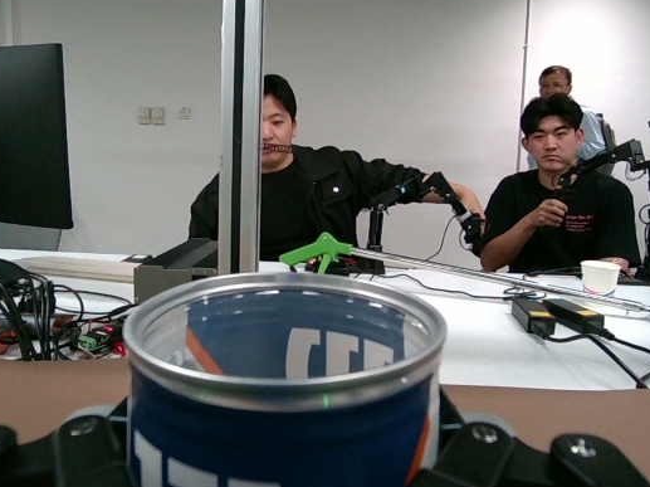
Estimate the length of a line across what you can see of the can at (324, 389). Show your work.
Actual size ≈ 6.3 cm
Edges: (132, 389), (436, 389)
Size in the image = 436 − 132 = 304 px
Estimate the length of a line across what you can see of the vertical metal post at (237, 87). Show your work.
Actual size ≈ 4.2 cm
Edges: (221, 87), (260, 88)
Size in the image = √((260 − 221)² + (88 − 87)²) = 39 px
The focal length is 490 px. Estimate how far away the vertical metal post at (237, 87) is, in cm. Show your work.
Depth = focal length × actual size / size in the image = 490 × 4.2 / 39 = 52.8 cm
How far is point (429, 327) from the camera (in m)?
0.120
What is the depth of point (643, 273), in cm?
121.8
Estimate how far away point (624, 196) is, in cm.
151.6
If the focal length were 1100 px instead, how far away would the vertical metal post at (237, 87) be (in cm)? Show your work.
Depth = focal length × actual size / size in the image = 1100 × 4.2 / 39 = 118.5 cm
